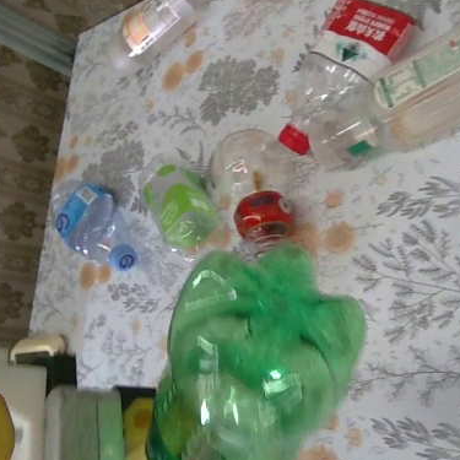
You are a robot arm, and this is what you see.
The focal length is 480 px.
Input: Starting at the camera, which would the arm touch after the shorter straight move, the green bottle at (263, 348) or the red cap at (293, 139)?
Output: the green bottle
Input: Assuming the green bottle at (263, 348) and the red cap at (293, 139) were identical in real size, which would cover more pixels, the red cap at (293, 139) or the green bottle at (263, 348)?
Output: the green bottle
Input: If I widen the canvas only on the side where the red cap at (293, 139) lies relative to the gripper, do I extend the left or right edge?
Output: right
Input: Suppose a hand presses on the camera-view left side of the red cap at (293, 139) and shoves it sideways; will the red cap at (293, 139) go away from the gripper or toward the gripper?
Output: away from the gripper
